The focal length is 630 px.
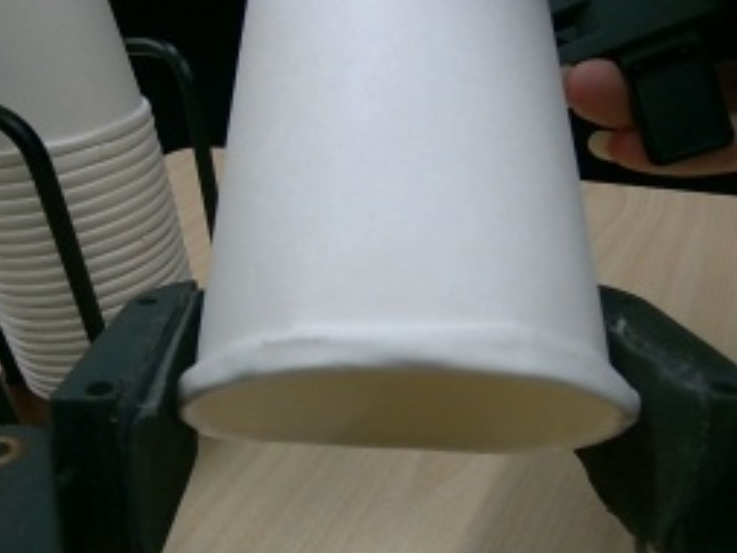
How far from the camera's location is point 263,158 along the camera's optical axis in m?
0.07

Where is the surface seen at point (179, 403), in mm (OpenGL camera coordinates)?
(-23, -15, -75)

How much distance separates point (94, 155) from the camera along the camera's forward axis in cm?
19.5

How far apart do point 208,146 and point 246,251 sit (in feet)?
0.58

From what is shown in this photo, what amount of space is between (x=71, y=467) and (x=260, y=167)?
1.55 inches

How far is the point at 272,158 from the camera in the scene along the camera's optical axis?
2.83 inches

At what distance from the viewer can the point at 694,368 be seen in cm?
7.3

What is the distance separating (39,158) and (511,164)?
14.7 centimetres

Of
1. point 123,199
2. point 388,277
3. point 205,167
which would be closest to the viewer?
point 388,277

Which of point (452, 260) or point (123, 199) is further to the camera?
point (123, 199)

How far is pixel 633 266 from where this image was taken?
0.32 metres

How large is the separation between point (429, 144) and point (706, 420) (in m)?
0.04

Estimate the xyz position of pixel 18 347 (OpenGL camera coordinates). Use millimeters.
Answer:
(-128, -26, -222)

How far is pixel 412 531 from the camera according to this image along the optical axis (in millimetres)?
191

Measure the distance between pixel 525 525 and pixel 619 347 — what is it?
0.423ft

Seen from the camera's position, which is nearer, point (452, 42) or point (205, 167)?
point (452, 42)

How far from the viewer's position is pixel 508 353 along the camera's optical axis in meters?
0.06

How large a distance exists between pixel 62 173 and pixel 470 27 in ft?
0.52

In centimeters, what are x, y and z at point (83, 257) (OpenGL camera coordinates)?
(-8.8, 0.6, -18.9)

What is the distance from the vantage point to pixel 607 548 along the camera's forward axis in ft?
0.60

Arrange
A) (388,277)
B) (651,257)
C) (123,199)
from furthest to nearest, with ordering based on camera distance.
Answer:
1. (651,257)
2. (123,199)
3. (388,277)

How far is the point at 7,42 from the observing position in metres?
0.17
